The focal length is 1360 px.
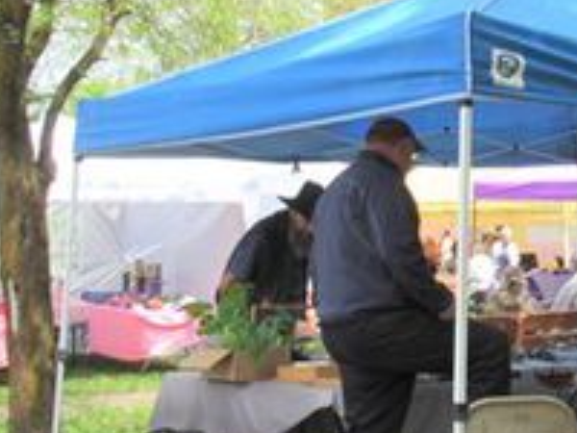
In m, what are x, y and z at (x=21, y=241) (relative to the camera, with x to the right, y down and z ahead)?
(-1.79, 0.16, 9.68)

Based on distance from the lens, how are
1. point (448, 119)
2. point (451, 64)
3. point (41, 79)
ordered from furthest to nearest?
point (41, 79)
point (448, 119)
point (451, 64)

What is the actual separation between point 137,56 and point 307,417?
11515 millimetres

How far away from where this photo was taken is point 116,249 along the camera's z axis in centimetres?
1912

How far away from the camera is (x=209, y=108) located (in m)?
6.79

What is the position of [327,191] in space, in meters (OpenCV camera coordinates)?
(0.17, -0.11, 5.91)

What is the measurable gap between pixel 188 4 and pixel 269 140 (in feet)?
15.4

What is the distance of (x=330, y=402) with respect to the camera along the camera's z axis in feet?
20.1

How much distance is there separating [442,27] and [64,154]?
476 inches

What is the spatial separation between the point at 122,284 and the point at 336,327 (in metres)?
13.0

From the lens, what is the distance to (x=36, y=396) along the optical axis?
9798 mm

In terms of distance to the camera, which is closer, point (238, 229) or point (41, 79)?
point (238, 229)

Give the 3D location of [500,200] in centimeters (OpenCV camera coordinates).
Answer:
(334, -24, 2130)

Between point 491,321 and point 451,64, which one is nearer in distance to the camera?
point 451,64

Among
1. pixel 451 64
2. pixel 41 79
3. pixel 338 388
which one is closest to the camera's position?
pixel 451 64

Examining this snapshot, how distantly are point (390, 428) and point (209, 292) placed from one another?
1257cm

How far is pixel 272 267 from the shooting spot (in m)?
7.96

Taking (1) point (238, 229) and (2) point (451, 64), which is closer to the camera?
(2) point (451, 64)

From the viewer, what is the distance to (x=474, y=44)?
4960 millimetres

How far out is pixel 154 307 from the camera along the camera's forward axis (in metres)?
15.9

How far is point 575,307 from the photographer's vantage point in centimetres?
878

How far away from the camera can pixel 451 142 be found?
1023cm

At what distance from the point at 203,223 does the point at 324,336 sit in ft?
41.8
